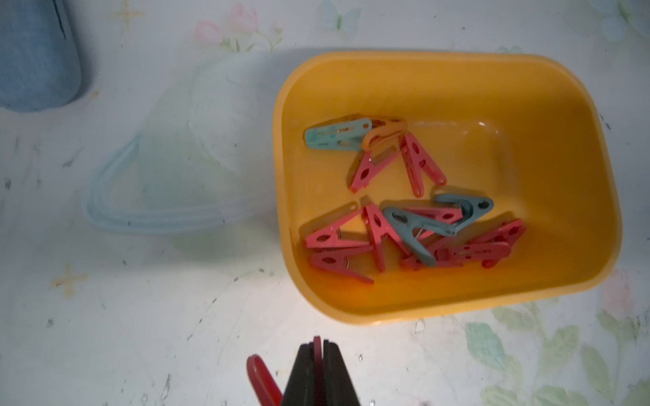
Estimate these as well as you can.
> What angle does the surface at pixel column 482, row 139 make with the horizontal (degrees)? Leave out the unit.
1
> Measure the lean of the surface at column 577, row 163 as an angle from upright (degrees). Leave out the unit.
3
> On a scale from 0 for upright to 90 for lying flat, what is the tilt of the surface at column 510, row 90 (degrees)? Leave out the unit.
7
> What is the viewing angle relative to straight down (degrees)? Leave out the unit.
14
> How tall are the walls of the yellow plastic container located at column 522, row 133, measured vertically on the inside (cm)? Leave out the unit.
6.3
